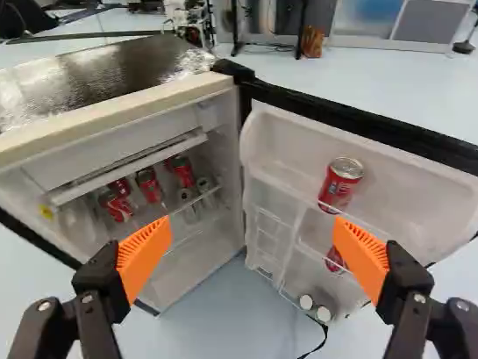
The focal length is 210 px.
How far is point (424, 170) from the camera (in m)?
0.306
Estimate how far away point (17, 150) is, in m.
0.266
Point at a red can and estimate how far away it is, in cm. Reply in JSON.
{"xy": [117, 204], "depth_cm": 58.7}
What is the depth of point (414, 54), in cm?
294.5
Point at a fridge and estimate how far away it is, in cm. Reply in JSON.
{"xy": [257, 141], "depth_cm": 44.0}
